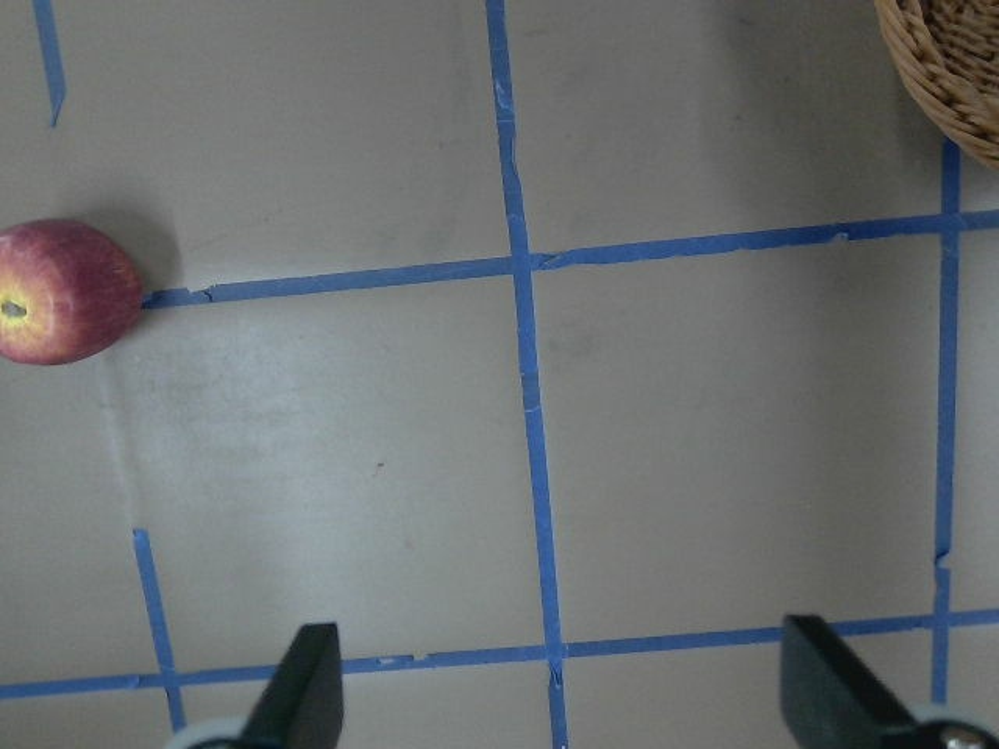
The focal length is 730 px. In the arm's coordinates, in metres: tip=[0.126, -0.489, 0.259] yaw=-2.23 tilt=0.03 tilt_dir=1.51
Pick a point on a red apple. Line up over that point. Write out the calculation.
Red apple: at (71, 287)
Going straight down, the gripper lands at: (536, 415)
Error right in the image ≈ -0.227 m
Error up in the image ≈ 0.079 m
Image right, in the arm's axes = (cos(yaw), sin(yaw)) = (cos(-2.23), sin(-2.23)) = (-0.612, -0.790)
Image up, in the arm's axes = (-sin(yaw), cos(yaw)) = (0.790, -0.612)
Move = error right × image right + error up × image up = -0.227 × (-0.612, -0.790) + 0.079 × (0.790, -0.612) = (0.201, 0.131) m
New position = tip + move = (0.126, -0.489) + (0.201, 0.131) = (0.327, -0.358) m
Length of the move = √(0.201² + 0.131²) = 0.240 m
Lined up before moving (within 0.02 m)? 0.240 ≥ 0.02, so no
